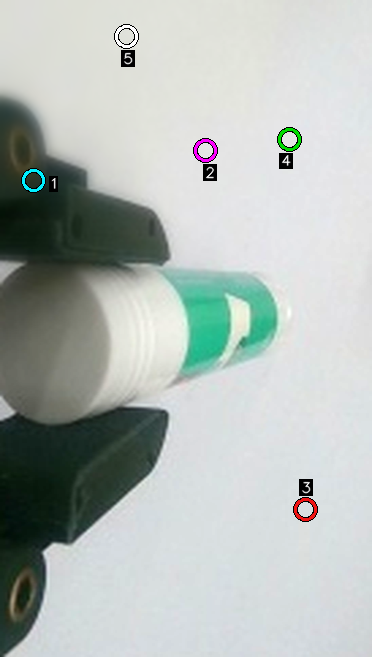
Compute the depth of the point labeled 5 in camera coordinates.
0.193 metres.

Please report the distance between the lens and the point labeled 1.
Around 0.067 metres.

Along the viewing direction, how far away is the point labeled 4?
Around 0.261 metres.

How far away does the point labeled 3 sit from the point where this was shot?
Close to 0.297 metres.

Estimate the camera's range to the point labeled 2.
0.225 metres, roughly.

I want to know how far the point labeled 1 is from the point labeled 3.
Best guess: 0.264 metres.

